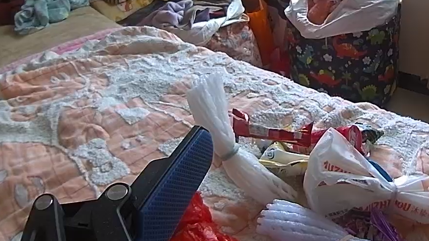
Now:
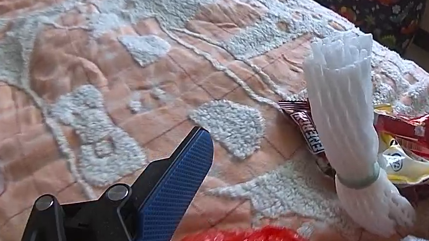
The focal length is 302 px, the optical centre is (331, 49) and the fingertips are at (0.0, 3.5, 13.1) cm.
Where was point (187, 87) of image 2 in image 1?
[158, 133]
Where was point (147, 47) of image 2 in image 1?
[133, 114]
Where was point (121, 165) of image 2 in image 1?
[115, 174]
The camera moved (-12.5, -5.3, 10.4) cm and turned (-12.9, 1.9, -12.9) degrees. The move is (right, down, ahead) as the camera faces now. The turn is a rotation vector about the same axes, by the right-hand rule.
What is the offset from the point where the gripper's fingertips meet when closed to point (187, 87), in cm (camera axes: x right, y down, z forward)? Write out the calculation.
In image 1: (158, 133)
Lens distortion: too large to triangulate
Depth by eye ≈ 23.3 cm
Right of the camera ≈ -12.2 cm
Down from the camera ≈ 3.2 cm
Offset = (right, down, depth) - fingertips = (-12.2, 3.2, 23.3) - (0.0, 3.5, 13.1) = (-12.2, -0.3, 10.2) cm
Is that point where the fingertips would close? no
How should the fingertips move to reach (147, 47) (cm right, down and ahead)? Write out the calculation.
In image 1: (133, 114)
Lens distortion: too large to triangulate
Depth by eye ≈ 25.3 cm
Right of the camera ≈ -17.8 cm
Down from the camera ≈ -0.1 cm
Offset = (right, down, depth) - fingertips = (-17.8, -0.1, 25.3) - (0.0, 3.5, 13.1) = (-17.8, -3.6, 12.2) cm
Is that point where the fingertips would close? no
